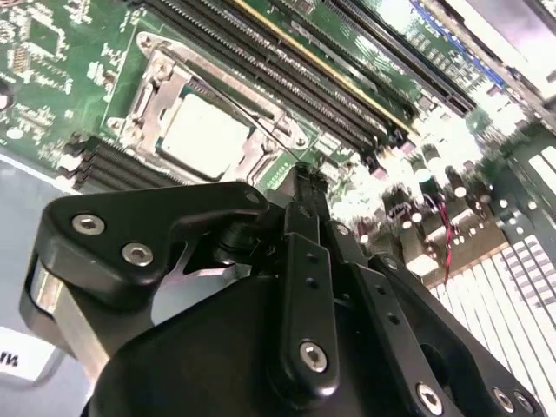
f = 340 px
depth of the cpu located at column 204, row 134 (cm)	19.0
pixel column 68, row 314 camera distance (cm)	7.0
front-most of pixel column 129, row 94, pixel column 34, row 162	pixel column 129, row 94
